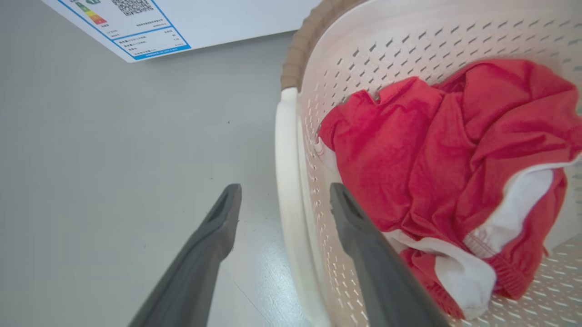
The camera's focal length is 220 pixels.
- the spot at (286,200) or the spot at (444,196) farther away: spot at (444,196)
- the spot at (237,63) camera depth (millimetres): 256
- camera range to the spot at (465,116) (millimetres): 186
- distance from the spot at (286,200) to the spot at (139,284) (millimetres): 259
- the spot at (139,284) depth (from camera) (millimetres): 249
